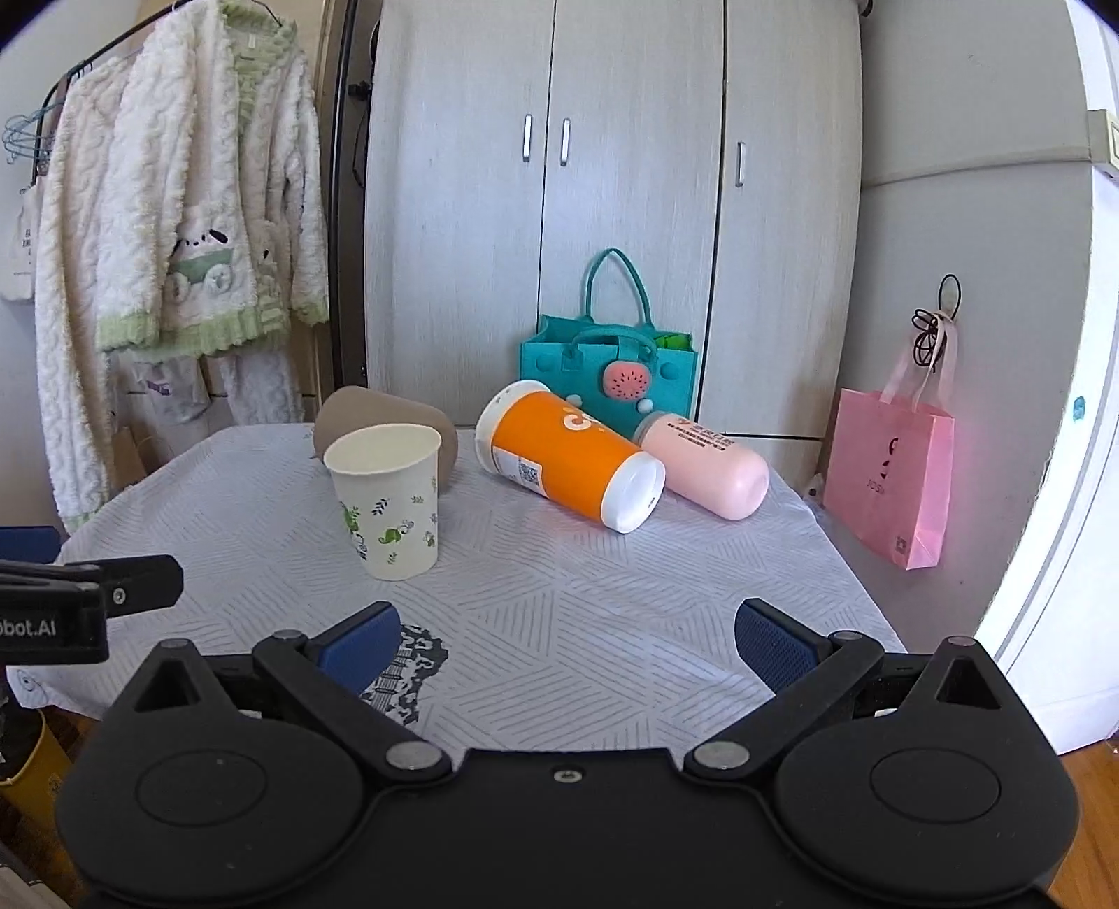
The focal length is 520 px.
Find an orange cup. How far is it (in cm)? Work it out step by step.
Location: (530, 437)
Opposite edges: (485, 408), (648, 514)
Apparent span = √((648 - 485)² + (514 - 408)²) = 194 px
Actual span ≈ 15.0 cm
Distance from the camera = focal length × actual span / apparent span = 520 × 15.0 / 194 = 40.2 cm
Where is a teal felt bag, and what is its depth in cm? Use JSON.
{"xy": [619, 373], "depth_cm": 80.5}
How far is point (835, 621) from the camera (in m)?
0.294
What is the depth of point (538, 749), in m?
0.205
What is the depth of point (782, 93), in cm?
79.0
